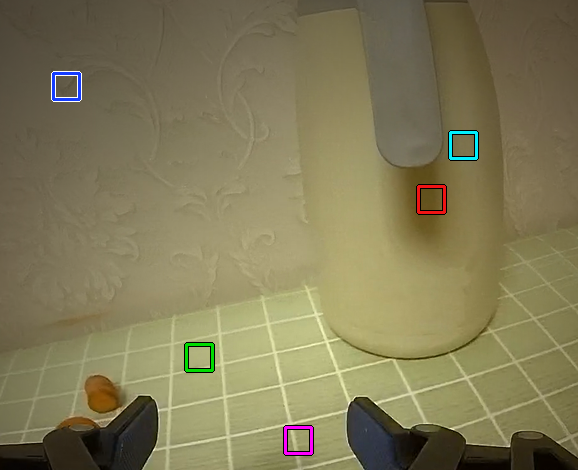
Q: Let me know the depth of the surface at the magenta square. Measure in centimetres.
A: 24.1 centimeters
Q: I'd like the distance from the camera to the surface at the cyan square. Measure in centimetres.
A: 22.7 centimeters
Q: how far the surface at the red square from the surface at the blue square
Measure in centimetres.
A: 26.3 centimeters
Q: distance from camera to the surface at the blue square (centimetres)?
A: 30.9 centimeters
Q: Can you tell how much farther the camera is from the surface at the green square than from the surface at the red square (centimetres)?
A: 8.3 centimeters
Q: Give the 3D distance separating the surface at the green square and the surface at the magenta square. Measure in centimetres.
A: 10.8 centimeters
